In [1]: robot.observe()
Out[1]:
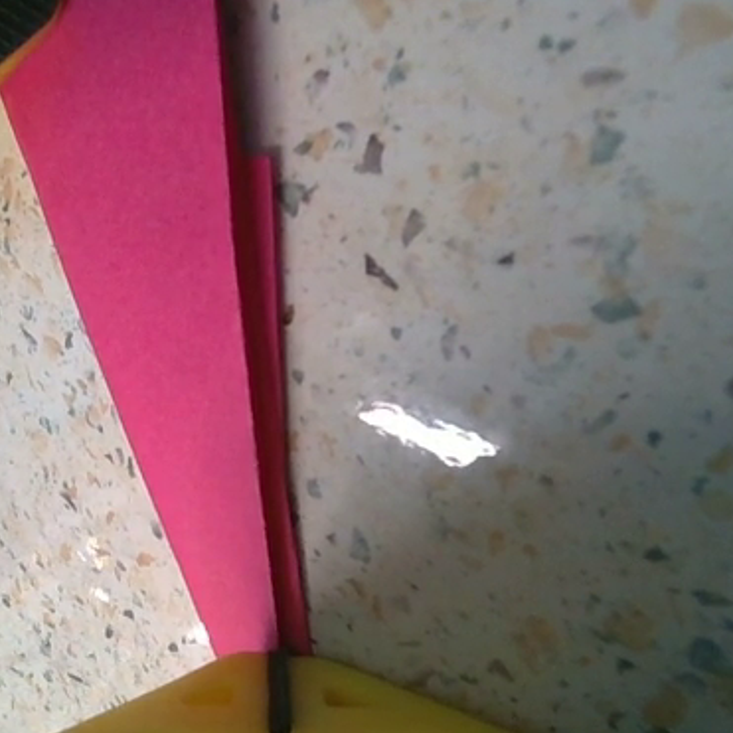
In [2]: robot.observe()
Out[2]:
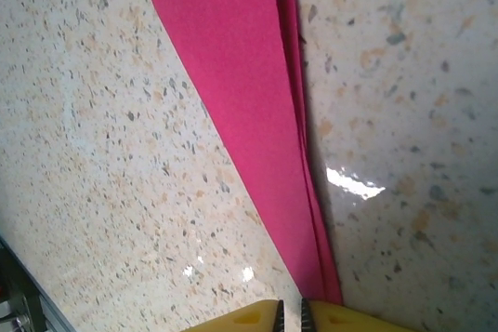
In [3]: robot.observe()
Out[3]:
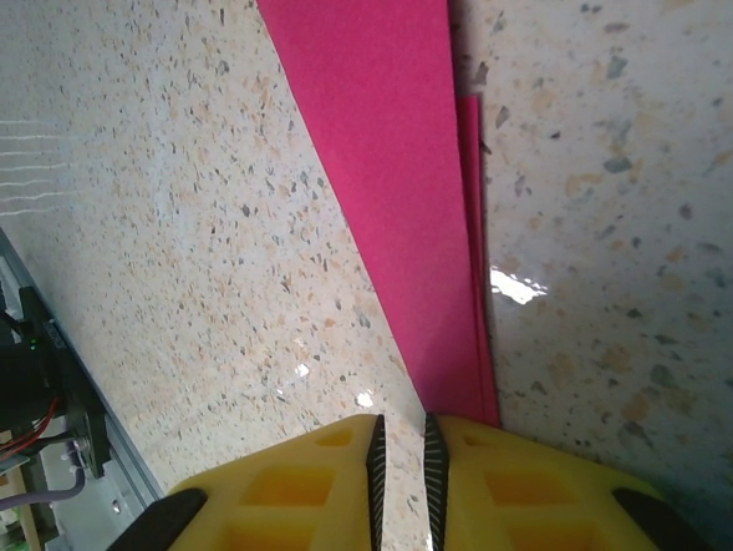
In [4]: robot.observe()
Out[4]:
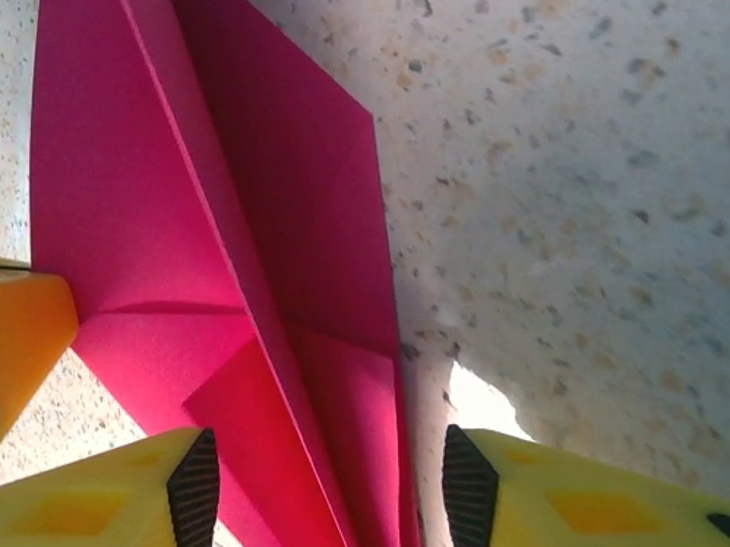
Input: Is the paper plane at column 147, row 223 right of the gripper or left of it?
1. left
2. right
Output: 1
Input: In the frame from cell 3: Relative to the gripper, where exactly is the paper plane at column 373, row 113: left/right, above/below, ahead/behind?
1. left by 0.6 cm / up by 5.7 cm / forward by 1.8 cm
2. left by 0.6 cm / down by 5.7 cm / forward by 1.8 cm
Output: 1
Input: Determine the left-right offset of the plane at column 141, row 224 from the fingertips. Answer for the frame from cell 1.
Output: left by 1.6 cm
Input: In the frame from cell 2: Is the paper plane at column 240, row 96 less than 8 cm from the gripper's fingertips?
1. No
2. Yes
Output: 2
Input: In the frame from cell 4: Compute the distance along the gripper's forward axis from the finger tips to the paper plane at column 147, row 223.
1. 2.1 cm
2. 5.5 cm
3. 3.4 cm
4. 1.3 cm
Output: 2
